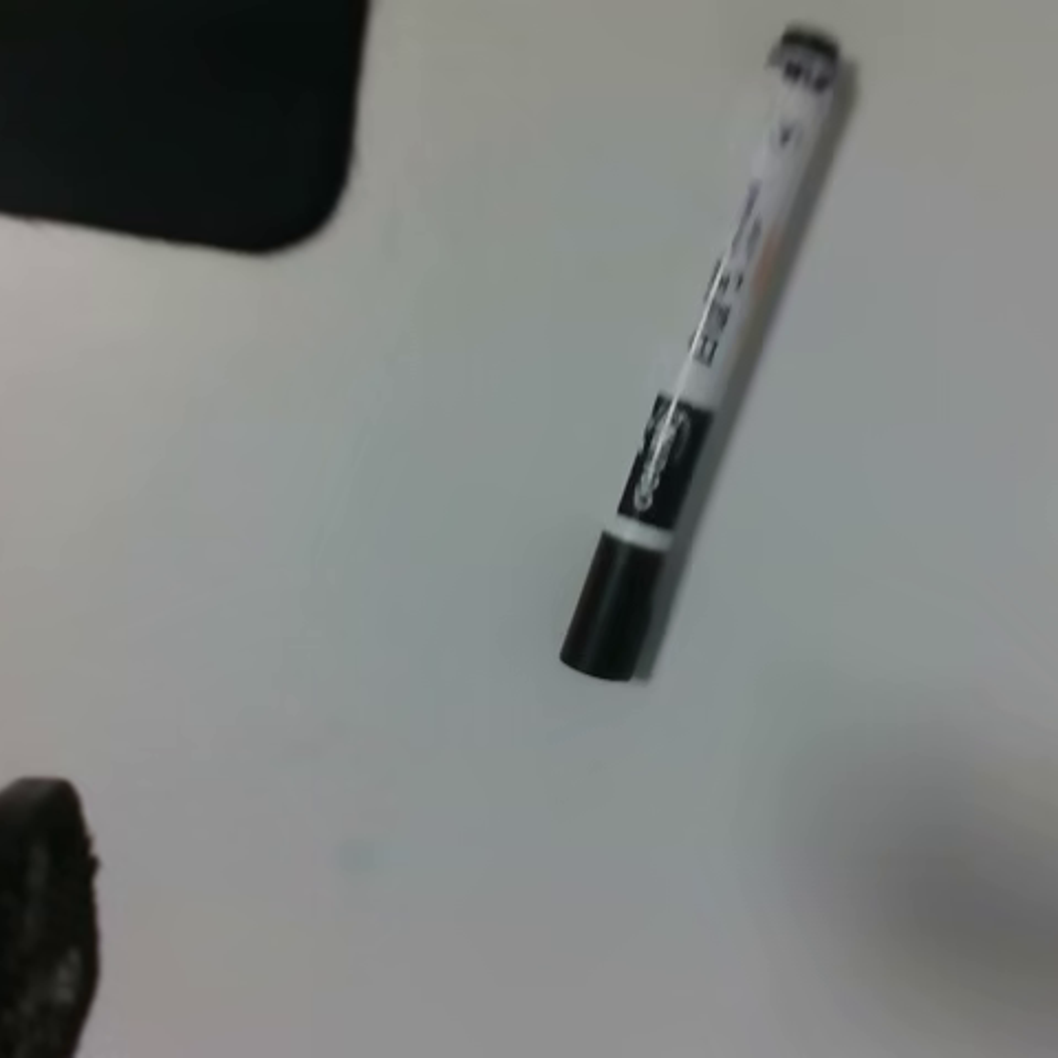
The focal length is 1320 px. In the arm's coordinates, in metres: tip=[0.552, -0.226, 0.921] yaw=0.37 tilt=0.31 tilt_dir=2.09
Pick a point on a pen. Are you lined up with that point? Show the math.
Pen: pixel (602, 649)
Going straight down, the gripper lands at: (602, 615)
Offset right in the picture ≈ -0.001 m
Offset up in the picture ≈ -0.007 m
Picture right, in the arm's axes = (cos(yaw), sin(yaw)) = (cos(0.37), sin(0.37)) = (0.932, 0.362)
Picture up, in the arm's axes = (-sin(yaw), cos(yaw)) = (-0.362, 0.932)
Move = offset right · picture right + offset up · picture up = -0.001 · (0.932, 0.362) + (-0.007) · (-0.362, 0.932) = (0.002, -0.007) m
New position = tip + move = (0.552, -0.226) + (0.002, -0.007) = (0.554, -0.233) m
Length of the move = √(0.002² + (-0.007)²) = 0.007 m
Lined up (within 0.02 m)? 0.007 < 0.02, so yes
